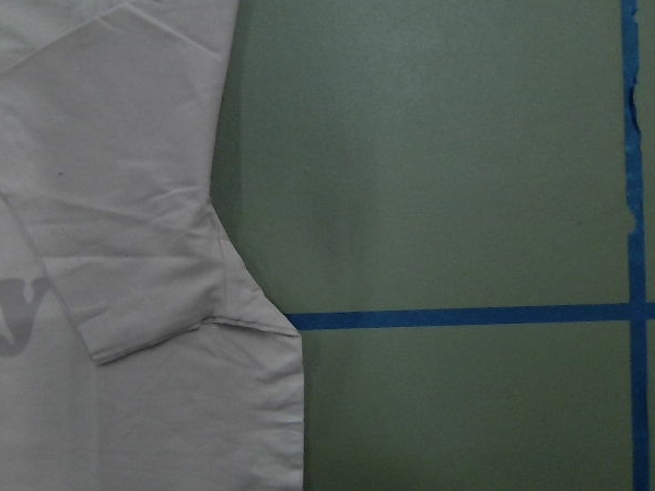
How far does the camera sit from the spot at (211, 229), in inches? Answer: I'd estimate 11 inches.
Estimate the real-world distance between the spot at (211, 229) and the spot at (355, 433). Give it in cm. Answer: Close to 14 centimetres.
